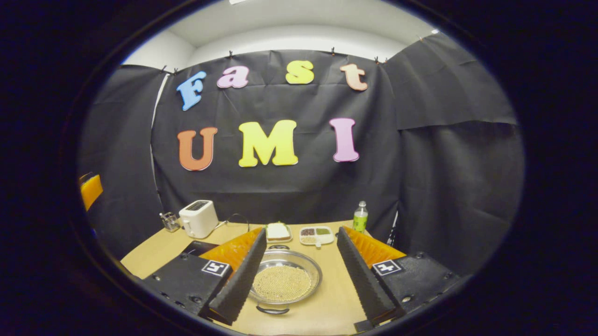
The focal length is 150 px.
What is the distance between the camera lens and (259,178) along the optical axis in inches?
35.74

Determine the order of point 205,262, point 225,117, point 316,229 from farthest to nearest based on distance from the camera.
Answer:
point 225,117 > point 316,229 > point 205,262

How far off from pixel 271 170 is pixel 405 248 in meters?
1.163

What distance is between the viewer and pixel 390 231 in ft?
3.325

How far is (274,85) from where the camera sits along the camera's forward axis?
85.5 centimetres

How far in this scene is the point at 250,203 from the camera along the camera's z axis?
91.0 centimetres

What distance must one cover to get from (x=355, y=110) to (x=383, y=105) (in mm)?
268

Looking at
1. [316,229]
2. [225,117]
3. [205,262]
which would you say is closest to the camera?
[205,262]

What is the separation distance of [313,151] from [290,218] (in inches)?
20.23

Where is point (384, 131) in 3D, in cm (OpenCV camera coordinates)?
(59.6, -32.5, 91.1)

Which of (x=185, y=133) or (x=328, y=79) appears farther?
(x=328, y=79)

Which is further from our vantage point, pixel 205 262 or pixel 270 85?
pixel 270 85

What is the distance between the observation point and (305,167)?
924mm

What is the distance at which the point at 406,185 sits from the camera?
843 millimetres

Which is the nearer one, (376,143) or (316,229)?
(316,229)

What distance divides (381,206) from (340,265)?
0.684 meters

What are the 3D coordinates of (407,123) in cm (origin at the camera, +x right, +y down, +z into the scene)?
(72.3, -36.7, 77.7)

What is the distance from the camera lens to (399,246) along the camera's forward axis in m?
0.843

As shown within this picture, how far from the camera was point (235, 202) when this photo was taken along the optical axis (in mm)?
897

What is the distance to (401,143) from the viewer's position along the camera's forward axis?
34.76 inches

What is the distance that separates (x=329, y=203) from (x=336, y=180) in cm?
18.2

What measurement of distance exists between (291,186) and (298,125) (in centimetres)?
43.9

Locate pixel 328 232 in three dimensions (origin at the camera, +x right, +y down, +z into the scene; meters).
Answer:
(0.142, 0.346, 0.686)
